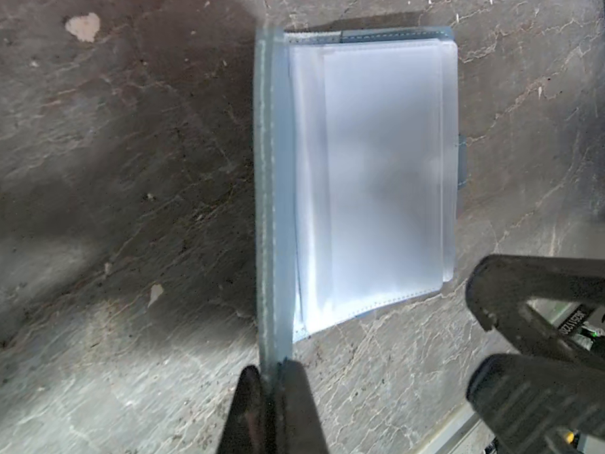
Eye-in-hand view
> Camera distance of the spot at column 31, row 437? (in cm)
I'd say 11.8 centimetres.
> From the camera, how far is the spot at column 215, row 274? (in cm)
The camera is 14.4 centimetres from the spot at column 215, row 274.
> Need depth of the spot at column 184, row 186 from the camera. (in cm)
That's 13.0 centimetres.
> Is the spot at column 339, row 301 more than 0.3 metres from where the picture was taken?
No.
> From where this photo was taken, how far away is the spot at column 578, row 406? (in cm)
It's roughly 9.6 centimetres from the lens.
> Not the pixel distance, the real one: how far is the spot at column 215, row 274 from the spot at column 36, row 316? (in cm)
Straight line: 5.1 centimetres.
